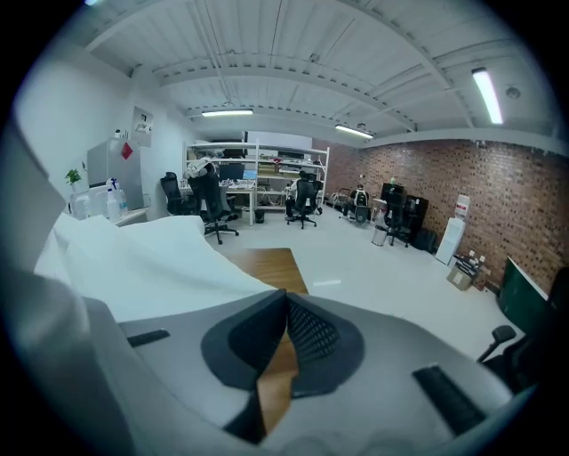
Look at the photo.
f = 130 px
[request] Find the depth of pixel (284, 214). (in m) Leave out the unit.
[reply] 3.68
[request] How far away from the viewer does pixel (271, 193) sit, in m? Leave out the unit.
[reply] 3.54
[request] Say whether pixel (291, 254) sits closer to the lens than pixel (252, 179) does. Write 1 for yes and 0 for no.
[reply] 1
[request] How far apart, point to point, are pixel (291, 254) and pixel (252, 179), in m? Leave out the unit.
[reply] 2.68
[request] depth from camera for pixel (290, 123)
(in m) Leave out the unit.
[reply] 3.40
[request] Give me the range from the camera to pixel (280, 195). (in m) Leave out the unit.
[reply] 3.88
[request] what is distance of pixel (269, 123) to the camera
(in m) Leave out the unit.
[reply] 3.33
